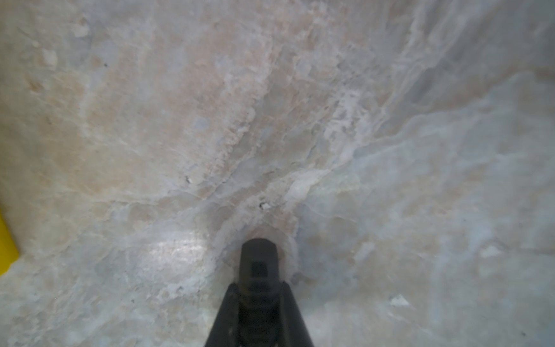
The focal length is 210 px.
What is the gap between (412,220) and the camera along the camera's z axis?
0.095 m

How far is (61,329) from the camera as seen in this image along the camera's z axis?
97 mm

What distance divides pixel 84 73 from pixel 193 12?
46 millimetres

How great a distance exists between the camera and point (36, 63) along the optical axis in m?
0.073

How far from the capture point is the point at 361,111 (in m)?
0.084

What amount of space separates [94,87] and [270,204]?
80 mm

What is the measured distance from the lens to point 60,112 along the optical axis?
0.077 m

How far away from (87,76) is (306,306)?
12.8 cm

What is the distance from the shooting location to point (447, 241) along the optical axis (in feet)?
0.320

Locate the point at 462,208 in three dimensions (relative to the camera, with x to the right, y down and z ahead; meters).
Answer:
(0.076, 0.013, 0.095)

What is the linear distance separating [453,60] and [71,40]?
0.139 meters

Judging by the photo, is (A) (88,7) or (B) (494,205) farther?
(B) (494,205)

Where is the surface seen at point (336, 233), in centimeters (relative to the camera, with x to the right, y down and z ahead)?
(2.5, 2.4, 9.4)

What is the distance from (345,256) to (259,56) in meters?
0.085

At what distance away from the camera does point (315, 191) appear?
9.0 cm

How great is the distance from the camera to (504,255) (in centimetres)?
10.0

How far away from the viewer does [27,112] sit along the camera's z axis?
7.6 cm

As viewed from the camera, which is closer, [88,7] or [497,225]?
[88,7]

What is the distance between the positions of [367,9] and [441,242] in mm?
92

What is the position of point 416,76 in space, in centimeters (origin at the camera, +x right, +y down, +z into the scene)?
(5.0, -3.3, 8.2)
